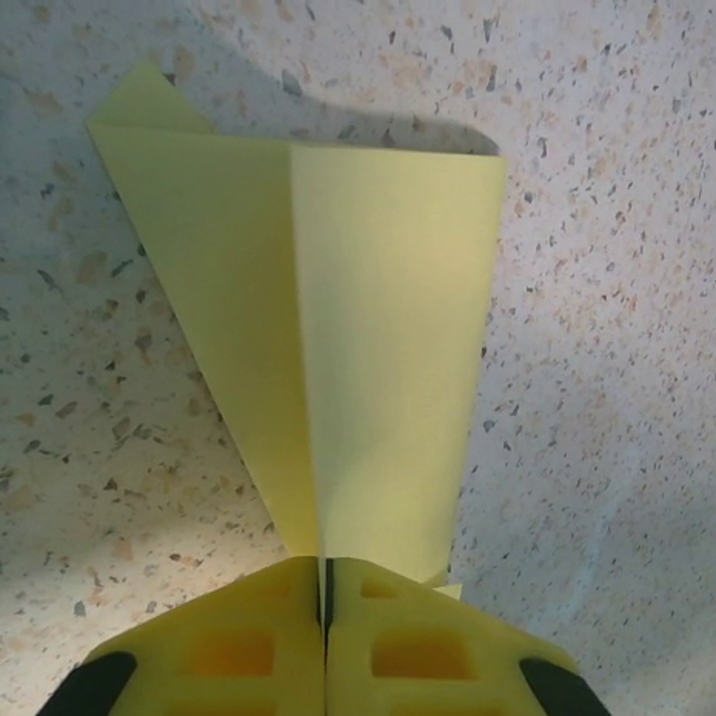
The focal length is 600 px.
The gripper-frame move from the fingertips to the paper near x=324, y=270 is 0.1 cm left, 4.1 cm up and 3.3 cm forward.
